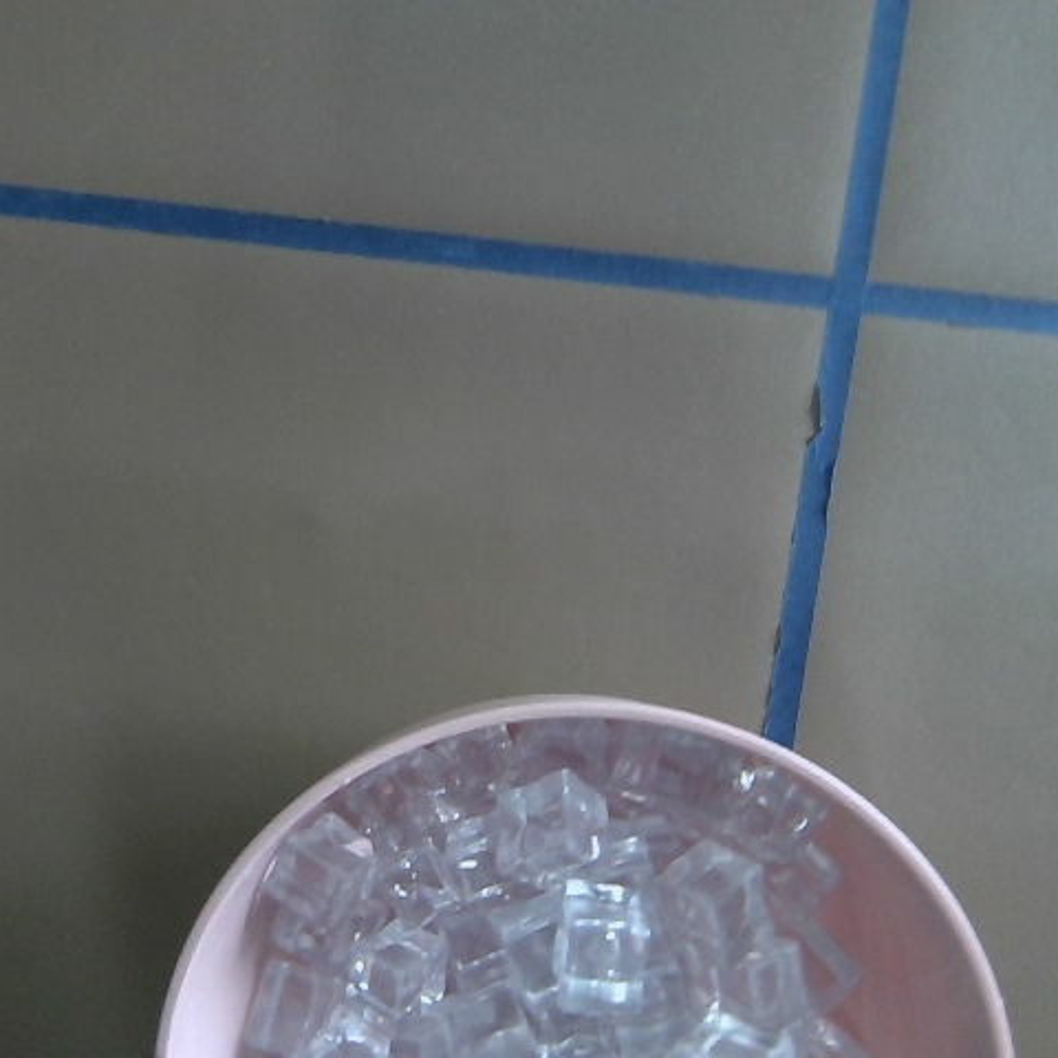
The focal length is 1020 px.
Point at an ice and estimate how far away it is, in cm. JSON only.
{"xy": [554, 816], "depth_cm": 26.3}
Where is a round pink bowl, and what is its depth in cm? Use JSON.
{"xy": [926, 1001], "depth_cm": 25.6}
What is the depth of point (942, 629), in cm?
32.4
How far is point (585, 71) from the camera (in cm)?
31.5
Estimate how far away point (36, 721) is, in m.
0.340
